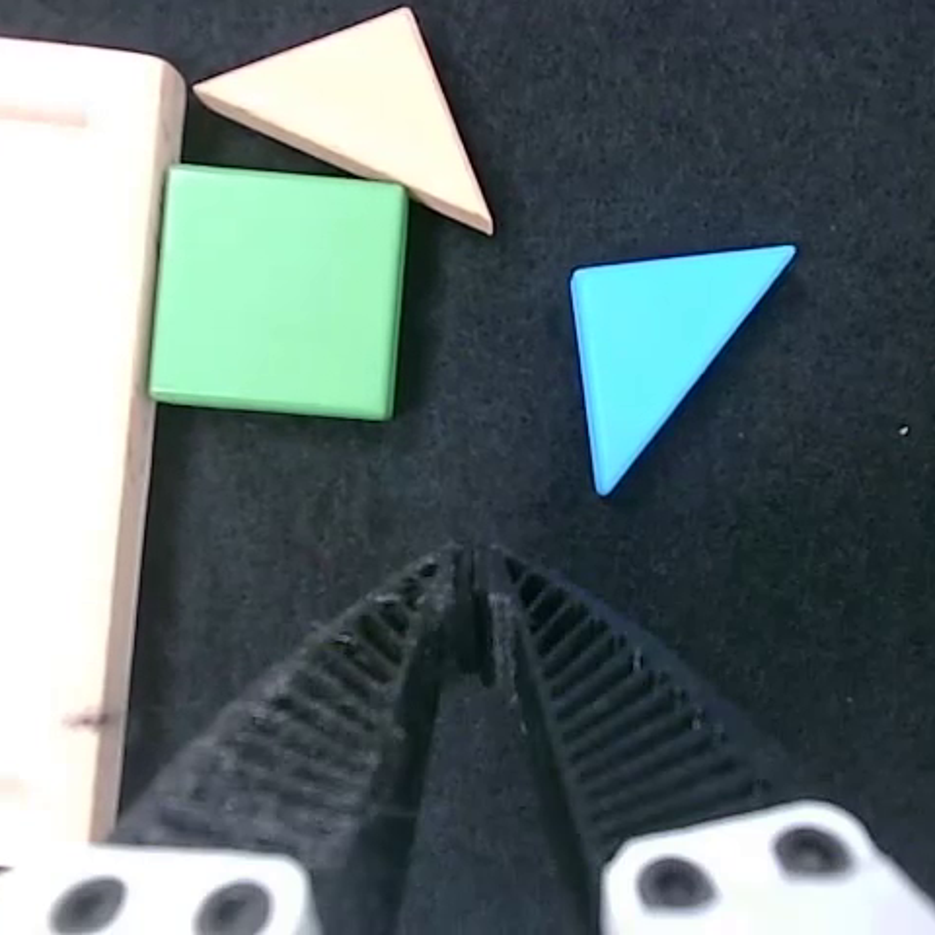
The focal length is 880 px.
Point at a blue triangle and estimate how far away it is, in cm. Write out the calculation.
Pixel: (667, 351)
Endpoints: (573, 274), (700, 373)
Size in pixels = √((700 − 573)² + (373 − 274)²) = 161 px
Real size ≈ 2.5 cm
Depth = focal length × real size ÷ size in pixels = 880 × 2.5 ÷ 161 = 13.7 cm
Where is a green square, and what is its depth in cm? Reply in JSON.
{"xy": [277, 293], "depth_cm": 13.5}
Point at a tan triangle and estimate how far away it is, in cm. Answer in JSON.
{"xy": [359, 110], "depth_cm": 13.7}
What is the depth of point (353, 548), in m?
0.140
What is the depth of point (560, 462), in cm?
14.2
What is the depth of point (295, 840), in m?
0.080
